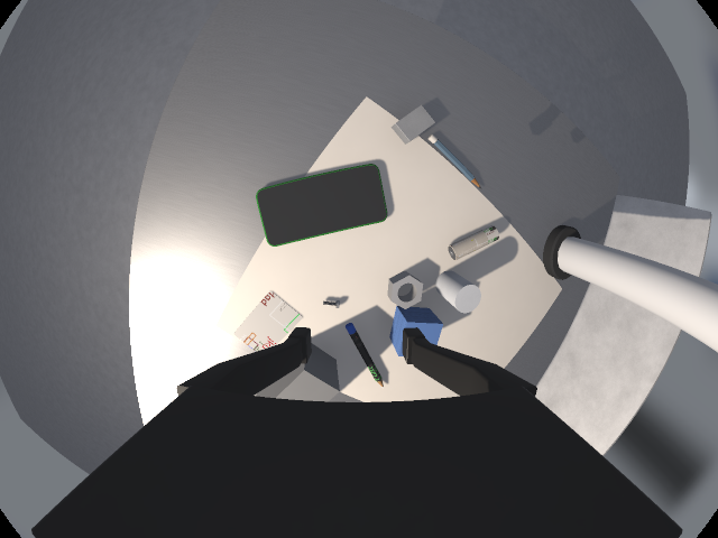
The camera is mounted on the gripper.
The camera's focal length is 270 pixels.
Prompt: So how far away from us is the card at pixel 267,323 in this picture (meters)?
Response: About 0.327 m.

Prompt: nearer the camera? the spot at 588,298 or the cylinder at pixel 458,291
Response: The cylinder at pixel 458,291.

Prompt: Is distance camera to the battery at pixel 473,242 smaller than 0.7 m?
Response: Yep.

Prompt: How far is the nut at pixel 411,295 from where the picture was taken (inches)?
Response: About 13.1 in.

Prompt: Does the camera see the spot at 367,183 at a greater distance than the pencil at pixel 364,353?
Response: Nope.

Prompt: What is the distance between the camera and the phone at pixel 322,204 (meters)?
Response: About 0.290 m.

